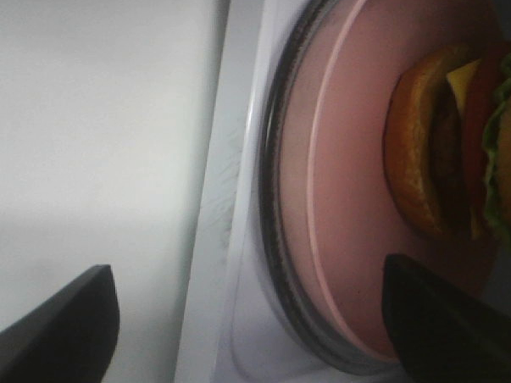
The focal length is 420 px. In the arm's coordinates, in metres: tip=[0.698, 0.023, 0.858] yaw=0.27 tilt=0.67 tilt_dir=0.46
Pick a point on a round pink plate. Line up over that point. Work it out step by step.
Round pink plate: pixel (342, 223)
Spot straight below the gripper: (104, 215)
Gap right in the image ≈ 0.105 m
Gap up in the image ≈ -0.010 m
Image right, in the arm's axes = (cos(yaw), sin(yaw)) = (cos(0.27), sin(0.27)) = (0.964, 0.267)
Image up, in the arm's axes = (-sin(yaw), cos(yaw)) = (-0.267, 0.964)
Move = gap right × image right + gap up × image up = 0.105 × (0.964, 0.267) + (-0.010) × (-0.267, 0.964) = (0.104, 0.018) m
Goal = tip + move = (0.698, 0.023) + (0.104, 0.018) = (0.802, 0.041) m
Distance to move = √(0.104² + 0.018²) = 0.106 m
Already lined up (within 0.02 m)? 0.106 ≥ 0.02, so no
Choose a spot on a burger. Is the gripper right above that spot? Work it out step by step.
Burger: pixel (450, 135)
Spot straight below the gripper: (104, 215)
Gap right in the image ≈ 0.136 m
Gap up in the image ≈ 0.038 m
Image right, in the arm's axes = (cos(yaw), sin(yaw)) = (cos(0.27), sin(0.27)) = (0.964, 0.267)
Image up, in the arm's axes = (-sin(yaw), cos(yaw)) = (-0.267, 0.964)
Move = gap right × image right + gap up × image up = 0.136 × (0.964, 0.267) + 0.038 × (-0.267, 0.964) = (0.121, 0.073) m
Goal = tip + move = (0.698, 0.023) + (0.121, 0.073) = (0.819, 0.096) m
Distance to move = √(0.121² + 0.073²) = 0.141 m
Lined up (within 0.02 m)? 0.141 ≥ 0.02, so no
